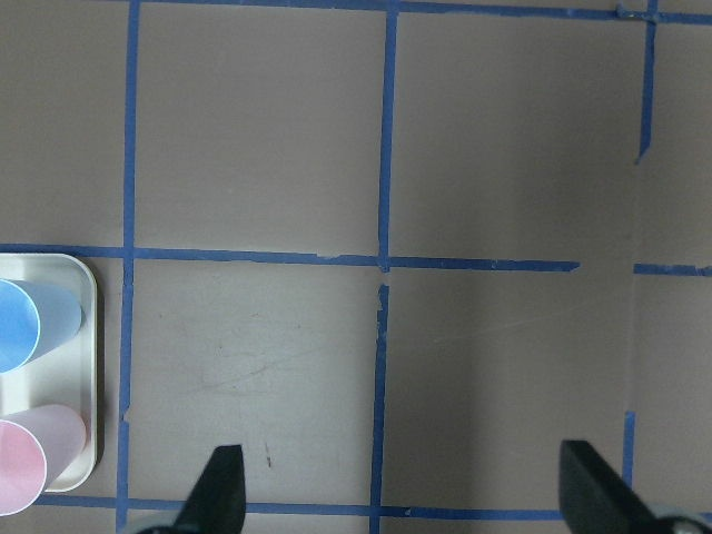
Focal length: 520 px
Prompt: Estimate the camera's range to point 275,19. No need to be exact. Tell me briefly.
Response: In this image, the depth of point 275,19 is roughly 48 cm.

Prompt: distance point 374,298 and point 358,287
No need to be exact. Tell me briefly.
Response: Going straight from point 374,298 to point 358,287 covers 2 cm.

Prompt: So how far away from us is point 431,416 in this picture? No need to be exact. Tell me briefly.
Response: In this image, the depth of point 431,416 is roughly 49 cm.

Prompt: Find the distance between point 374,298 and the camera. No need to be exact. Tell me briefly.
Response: The estimated depth of point 374,298 from the camera is 49 cm.

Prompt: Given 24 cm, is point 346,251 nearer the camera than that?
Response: Nope

